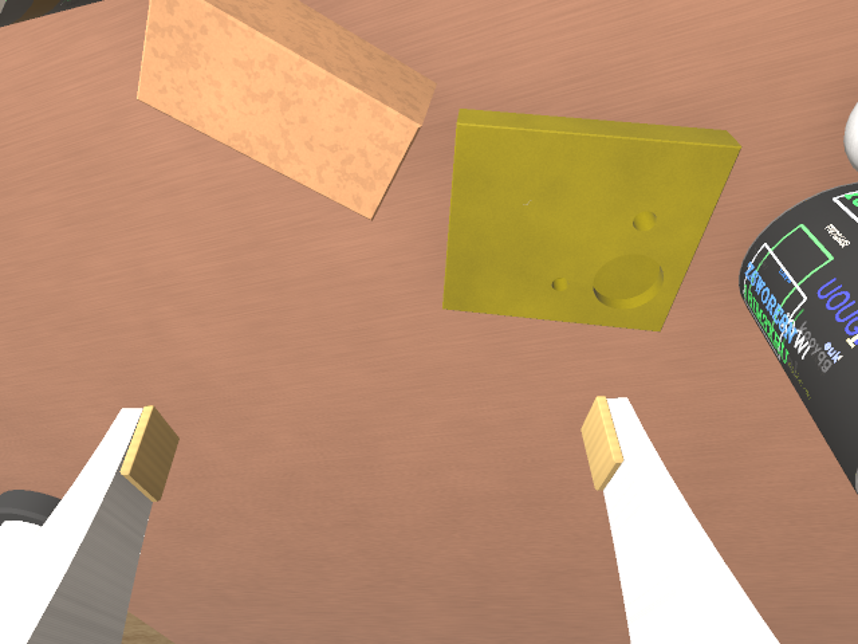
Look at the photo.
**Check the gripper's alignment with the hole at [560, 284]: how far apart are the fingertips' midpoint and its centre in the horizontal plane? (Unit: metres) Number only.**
0.068

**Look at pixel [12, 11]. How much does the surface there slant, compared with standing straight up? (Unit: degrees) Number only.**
1

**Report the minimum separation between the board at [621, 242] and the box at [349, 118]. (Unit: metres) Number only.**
0.012

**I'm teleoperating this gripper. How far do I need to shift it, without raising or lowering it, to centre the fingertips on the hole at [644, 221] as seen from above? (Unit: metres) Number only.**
0.086

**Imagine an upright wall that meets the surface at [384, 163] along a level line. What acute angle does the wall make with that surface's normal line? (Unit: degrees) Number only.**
0

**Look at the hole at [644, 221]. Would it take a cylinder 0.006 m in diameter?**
yes

